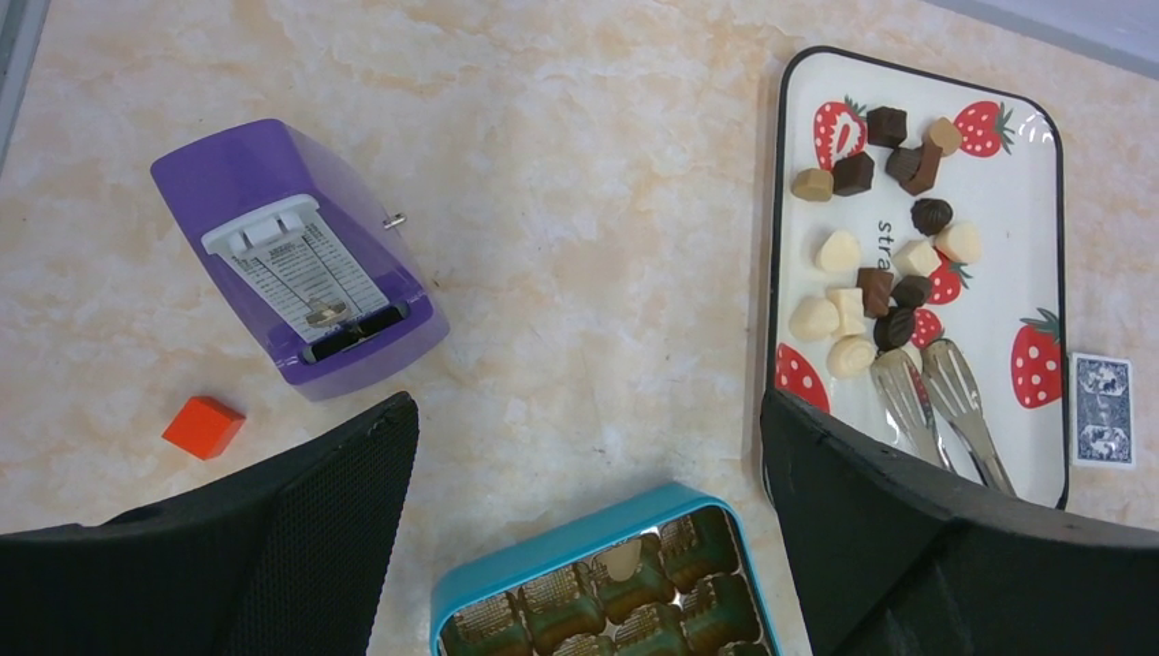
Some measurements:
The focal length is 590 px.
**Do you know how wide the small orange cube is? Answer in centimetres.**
2.9

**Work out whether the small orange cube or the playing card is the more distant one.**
playing card

